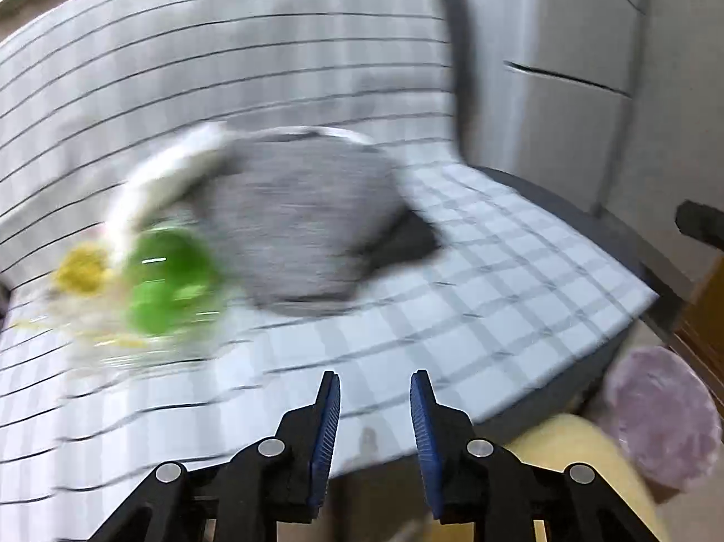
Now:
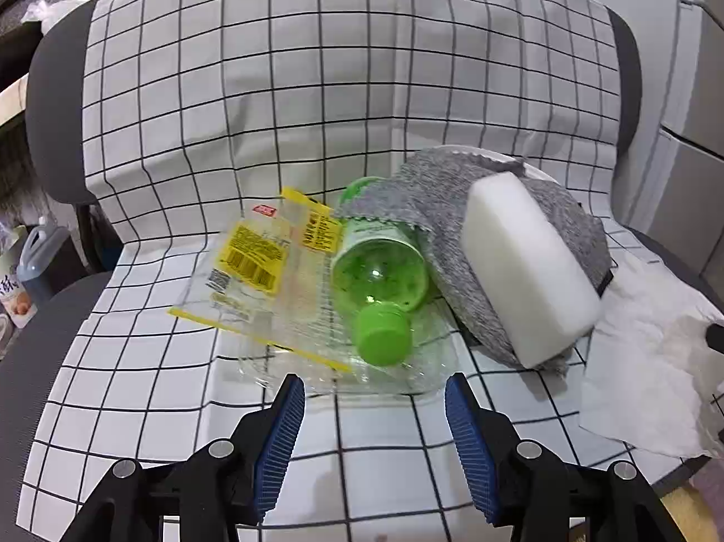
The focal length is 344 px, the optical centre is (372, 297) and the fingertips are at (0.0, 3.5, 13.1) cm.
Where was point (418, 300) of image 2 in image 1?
[212, 277]
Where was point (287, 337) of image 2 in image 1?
[112, 331]
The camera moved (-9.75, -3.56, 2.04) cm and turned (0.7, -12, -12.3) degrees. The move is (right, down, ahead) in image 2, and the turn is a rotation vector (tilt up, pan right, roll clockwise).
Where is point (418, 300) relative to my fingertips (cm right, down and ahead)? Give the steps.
In image 1: (212, 277)
Lens distortion: too large to triangulate
Depth: about 23.5 cm
Right of the camera = (x - centre x) * depth / focal length = (418 - 372) * 23.5 / 344 = 3.1 cm
Down from the camera = (y - centre y) * depth / focal length = (300 - 297) * 23.5 / 344 = 0.2 cm
From the fingertips = (right, down, depth) - fingertips = (3.1, 0.2, 23.5) - (0.0, 3.5, 13.1) = (3.1, -3.3, 10.4) cm
Between the fingers? no
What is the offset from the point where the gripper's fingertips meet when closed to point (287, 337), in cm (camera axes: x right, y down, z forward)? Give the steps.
In image 1: (112, 331)
Lens distortion: too large to triangulate
Depth: about 19.8 cm
Right of the camera = (x - centre x) * depth / focal length = (287 - 372) * 19.8 / 344 = -4.9 cm
Down from the camera = (y - centre y) * depth / focal length = (337 - 297) * 19.8 / 344 = 2.3 cm
From the fingertips = (right, down, depth) - fingertips = (-4.9, 2.3, 19.8) - (0.0, 3.5, 13.1) = (-4.9, -1.2, 6.7) cm
Between the fingers? no
